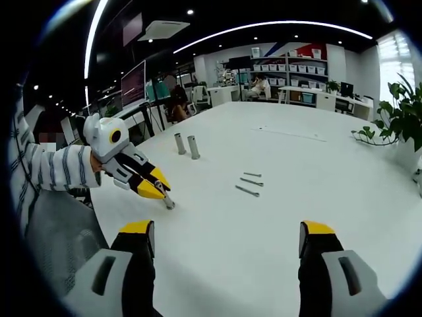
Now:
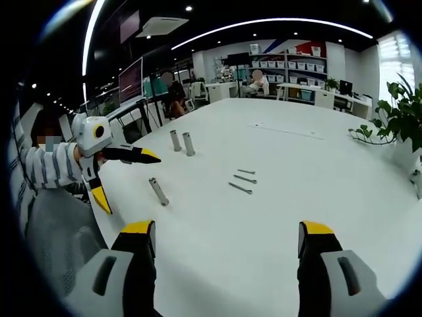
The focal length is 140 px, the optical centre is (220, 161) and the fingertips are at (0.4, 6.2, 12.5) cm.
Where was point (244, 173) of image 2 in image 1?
[251, 176]
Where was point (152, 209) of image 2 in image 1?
[157, 213]
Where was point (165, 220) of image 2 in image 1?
[169, 223]
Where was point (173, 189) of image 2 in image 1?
[178, 193]
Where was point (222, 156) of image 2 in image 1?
[227, 159]
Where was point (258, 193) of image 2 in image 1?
[264, 196]
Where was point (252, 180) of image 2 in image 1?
[259, 183]
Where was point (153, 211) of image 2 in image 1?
[158, 214]
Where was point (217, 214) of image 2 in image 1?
[223, 218]
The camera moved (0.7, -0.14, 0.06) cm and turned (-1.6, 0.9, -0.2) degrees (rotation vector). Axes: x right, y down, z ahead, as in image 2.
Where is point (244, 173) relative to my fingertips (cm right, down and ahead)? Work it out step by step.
In image 1: (251, 176)
Lens distortion: small
Without the rotation = (251, 176) rotated by (1.6, -0.9, 0.2) degrees = (249, 172)
Shift in x = 249 − 244 = 5 px, too small to triangulate
Estimated depth ≈ 30.0 cm
Right of the camera ≈ 5.3 cm
Down from the camera ≈ 2.6 cm
From the fingertips = (right, down, depth) − fingertips = (5.3, 2.6, 30.0) − (0.4, 6.2, 12.5) = (4.9, -3.6, 17.5) cm
Is that point where the fingertips would close? no
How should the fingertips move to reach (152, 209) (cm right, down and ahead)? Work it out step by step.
In image 1: (157, 213)
Lens distortion: too large to triangulate
Estimated depth ≈ 24.1 cm
Right of the camera ≈ -13.4 cm
Down from the camera ≈ 9.5 cm
From the fingertips = (right, down, depth) − fingertips = (-13.4, 9.5, 24.1) − (0.4, 6.2, 12.5) = (-13.8, 3.3, 11.6) cm
Is that point where the fingertips would close? no
